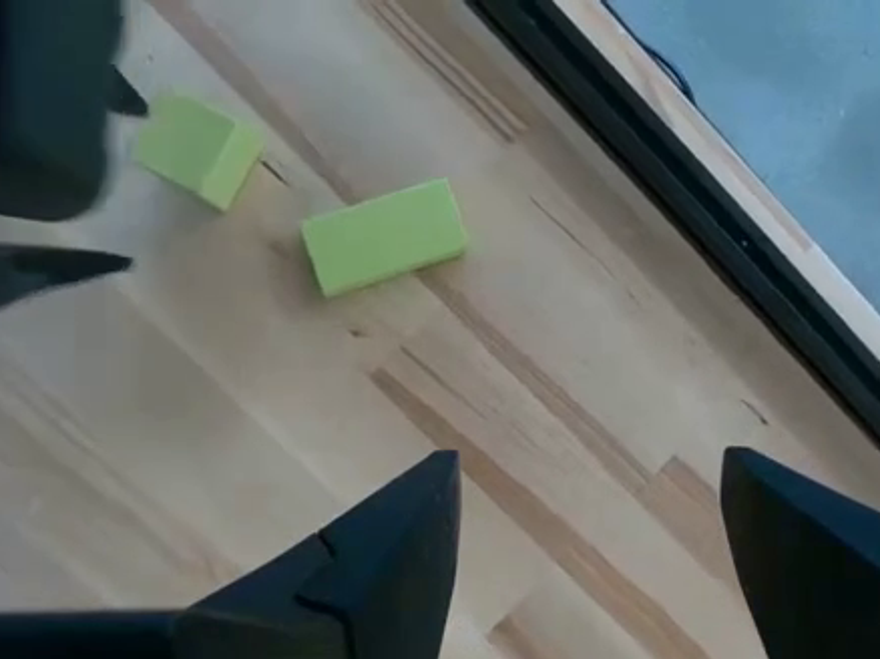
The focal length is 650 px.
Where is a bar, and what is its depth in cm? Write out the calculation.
Location: (384, 238)
Endpoints: (310, 260), (458, 214)
Apparent span = sqrt((458 - 310)^2 + (260 - 214)^2) = 155 px
Real span ≈ 6.0 cm
Depth = focal length * real span / apparent span = 650 * 6.0 / 155 = 25.2 cm
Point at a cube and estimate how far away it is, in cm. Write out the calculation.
Location: (199, 147)
Endpoints: (177, 183), (218, 109)
Apparent span = sqrt((218 - 177)^2 + (183 - 109)^2) = 85 px
Real span ≈ 3.1 cm
Depth = focal length * real span / apparent span = 650 * 3.1 / 85 = 23.7 cm
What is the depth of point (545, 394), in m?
0.283
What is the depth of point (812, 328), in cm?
28.7
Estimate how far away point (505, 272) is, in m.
0.280
